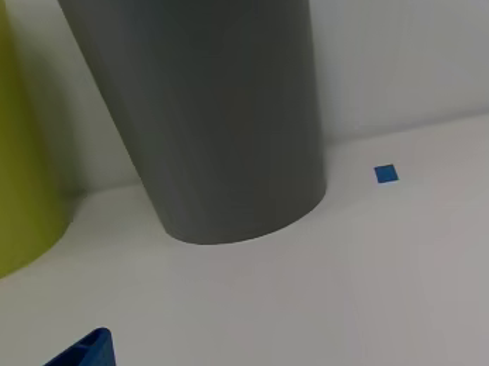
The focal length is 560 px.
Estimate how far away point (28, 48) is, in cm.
54.9
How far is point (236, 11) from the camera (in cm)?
37.3
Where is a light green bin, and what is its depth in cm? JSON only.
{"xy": [11, 149], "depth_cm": 46.1}
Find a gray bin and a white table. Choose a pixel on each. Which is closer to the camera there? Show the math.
Gray bin: at (216, 93), depth ~ 39.3 cm
White table: at (406, 318), depth ~ 32.9 cm
Depths: 32.9 < 39.3
Closer to the camera: white table
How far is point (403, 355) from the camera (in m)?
0.30
